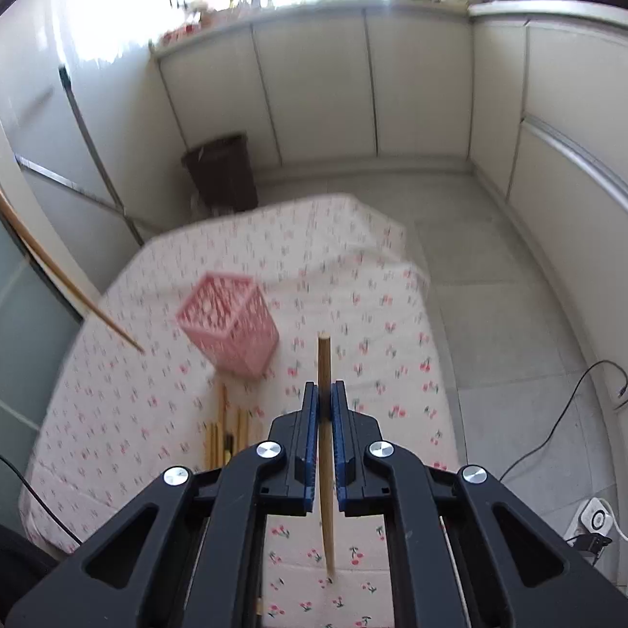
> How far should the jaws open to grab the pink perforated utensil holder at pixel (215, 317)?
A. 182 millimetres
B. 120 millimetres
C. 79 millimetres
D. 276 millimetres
B
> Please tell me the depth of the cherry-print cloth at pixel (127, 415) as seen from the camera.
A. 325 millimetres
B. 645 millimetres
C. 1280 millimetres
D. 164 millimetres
A
